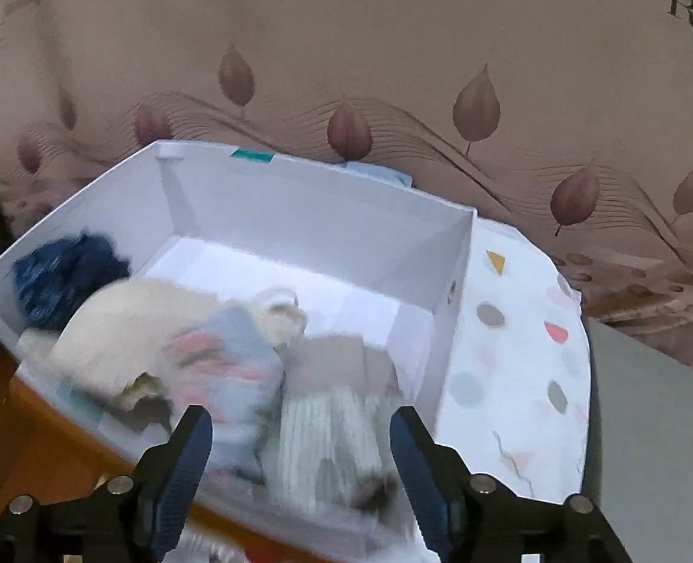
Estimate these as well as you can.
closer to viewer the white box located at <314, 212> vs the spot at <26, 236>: The spot at <26, 236>.
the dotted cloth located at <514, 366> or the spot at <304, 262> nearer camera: The dotted cloth located at <514, 366>.
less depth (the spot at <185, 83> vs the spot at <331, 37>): The spot at <331, 37>.
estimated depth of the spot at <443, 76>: 35 cm.
